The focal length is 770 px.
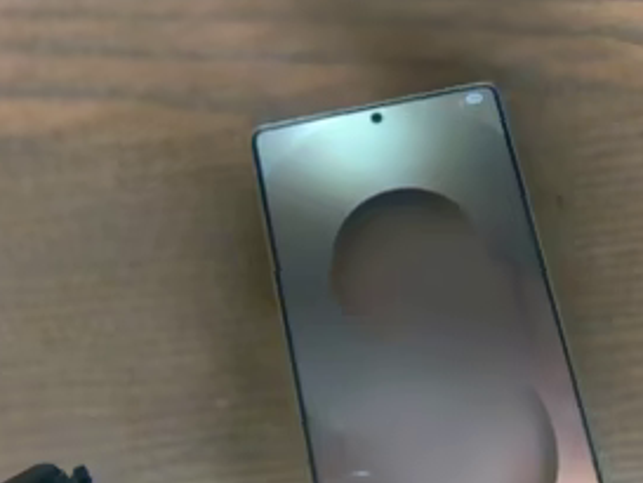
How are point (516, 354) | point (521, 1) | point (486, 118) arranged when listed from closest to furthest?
point (516, 354) < point (486, 118) < point (521, 1)

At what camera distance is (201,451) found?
0.712 ft

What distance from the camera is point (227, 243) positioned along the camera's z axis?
23.2cm

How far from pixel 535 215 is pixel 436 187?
34mm

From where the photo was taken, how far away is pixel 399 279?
213 millimetres

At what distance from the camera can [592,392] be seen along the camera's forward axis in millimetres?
213

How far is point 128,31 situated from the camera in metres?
0.253

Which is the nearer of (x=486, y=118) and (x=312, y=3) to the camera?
(x=486, y=118)

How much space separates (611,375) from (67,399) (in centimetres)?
15.4

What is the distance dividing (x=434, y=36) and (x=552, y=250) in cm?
8.0

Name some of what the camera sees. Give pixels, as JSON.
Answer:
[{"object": "phone", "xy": [441, 373]}]

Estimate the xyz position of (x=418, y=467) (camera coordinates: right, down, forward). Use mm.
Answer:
(26, 59, 199)

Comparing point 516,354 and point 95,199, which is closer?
point 516,354

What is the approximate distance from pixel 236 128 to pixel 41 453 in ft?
0.353

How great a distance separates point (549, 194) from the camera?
0.753 ft

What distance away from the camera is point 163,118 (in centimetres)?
24.4

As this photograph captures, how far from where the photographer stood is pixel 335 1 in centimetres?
25.2

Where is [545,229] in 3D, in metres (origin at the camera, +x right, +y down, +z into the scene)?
(0.068, -0.004, 0.226)
